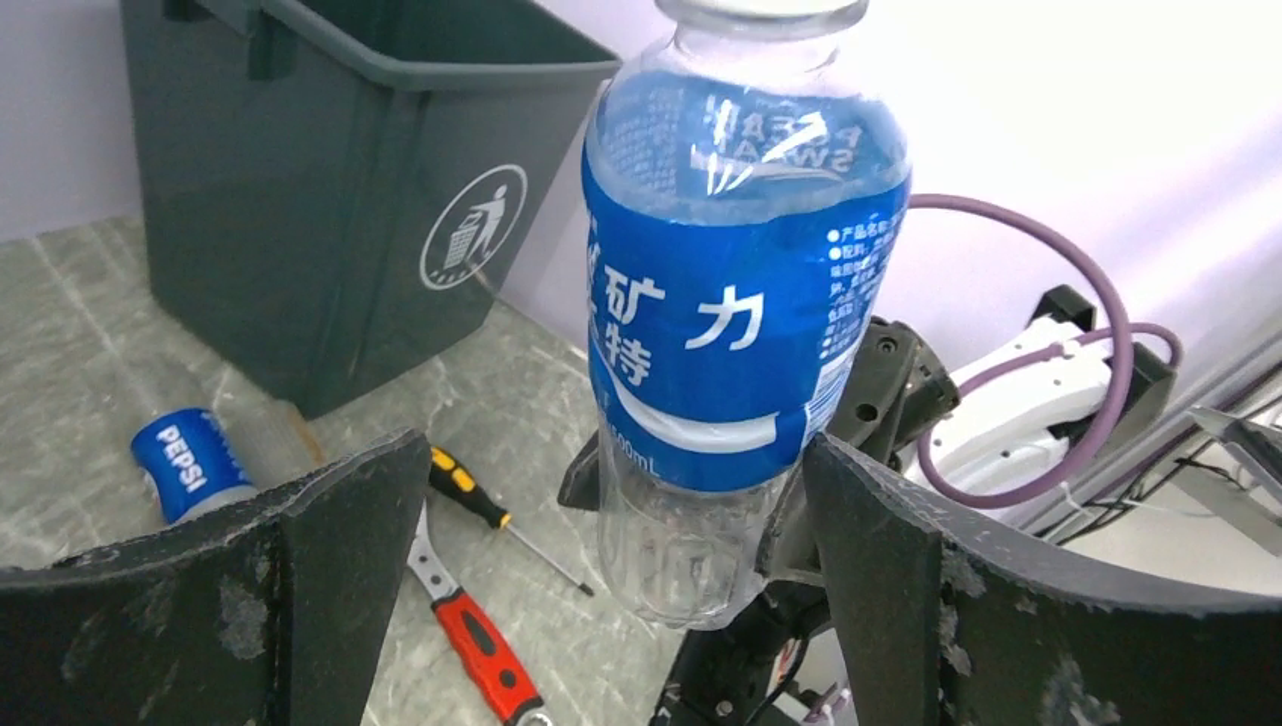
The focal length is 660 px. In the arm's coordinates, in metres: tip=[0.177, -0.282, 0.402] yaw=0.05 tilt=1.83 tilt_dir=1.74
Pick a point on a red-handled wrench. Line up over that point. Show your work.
Red-handled wrench: at (492, 664)
Spot straight below the gripper: (612, 443)
Error right in the image ≈ 0.051 m (as if seen from straight overhead; perspective puts the point's pixel left of the landing spot)
Error up in the image ≈ 0.157 m (as if seen from straight overhead; perspective puts the point's pixel below the landing spot)
Image right, in the arm's axes = (cos(yaw), sin(yaw)) = (cos(0.05), sin(0.05)) = (0.999, 0.050)
Image up, in the arm's axes = (-sin(yaw), cos(yaw)) = (-0.050, 0.999)
Move = error right × image right + error up × image up = 0.051 × (0.999, 0.050) + 0.157 × (-0.050, 0.999) = (0.043, 0.159) m
New position = tip + move = (0.177, -0.282) + (0.043, 0.159) = (0.220, -0.123) m
Length of the move = √(0.043² + 0.159²) = 0.165 m
Lined up before moving (within 0.02 m)? 0.165 ≥ 0.02, so no
